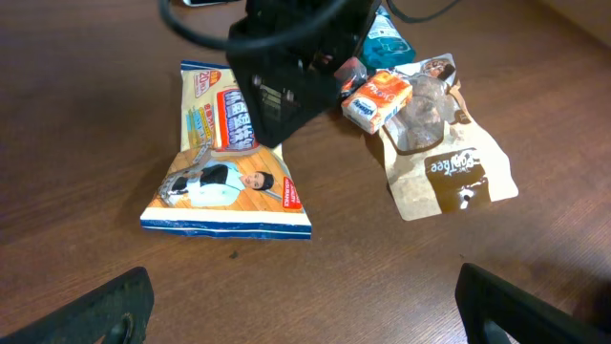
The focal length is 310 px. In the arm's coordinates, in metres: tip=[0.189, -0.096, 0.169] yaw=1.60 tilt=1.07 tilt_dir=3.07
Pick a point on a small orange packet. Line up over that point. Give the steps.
Small orange packet: pixel (376, 96)
Where the gripper would land: below the picture
Gap right in the picture ≈ 0.114 m
Gap up in the picture ≈ 0.265 m
Picture right, in the arm's axes = (cos(yaw), sin(yaw)) = (cos(1.60), sin(1.60)) = (-0.029, 1.000)
Picture up, in the arm's axes = (-sin(yaw), cos(yaw)) = (-1.000, -0.029)
Move = gap right × picture right + gap up × picture up = 0.114 × (-0.029, 1.000) + 0.265 × (-1.000, -0.029) = (-0.268, 0.106) m
Goal = tip + move = (0.189, -0.096) + (-0.268, 0.106) = (-0.079, 0.010) m
Distance to move = √((-0.268)² + 0.106²) = 0.288 m
Lined up before the move (within 0.02 m)? 0.288 ≥ 0.02, so no
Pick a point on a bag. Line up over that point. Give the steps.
Bag: pixel (229, 177)
Where the gripper would land: below the picture
Gap right in the picture ≈ -0.041 m
Gap up in the picture ≈ 0.120 m
Picture right, in the arm's axes = (cos(yaw), sin(yaw)) = (cos(1.60), sin(1.60)) = (-0.029, 1.000)
Picture up, in the arm's axes = (-sin(yaw), cos(yaw)) = (-1.000, -0.029)
Move = gap right × picture right + gap up × picture up = -0.041 × (-0.029, 1.000) + 0.120 × (-1.000, -0.029) = (-0.119, -0.044) m
Goal = tip + move = (0.189, -0.096) + (-0.119, -0.044) = (0.070, -0.140) m
Distance to move = √((-0.119)² + (-0.044)²) = 0.127 m
Lined up before the move (within 0.02 m)? 0.127 ≥ 0.02, so no
